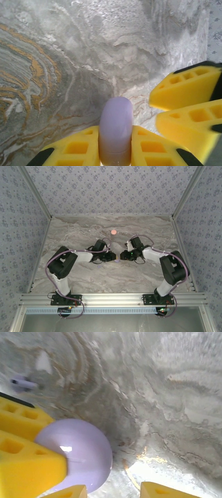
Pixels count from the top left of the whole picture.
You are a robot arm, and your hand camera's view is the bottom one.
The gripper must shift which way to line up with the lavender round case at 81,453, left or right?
My answer: left.
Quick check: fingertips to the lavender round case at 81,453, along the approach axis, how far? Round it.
2 cm or so.
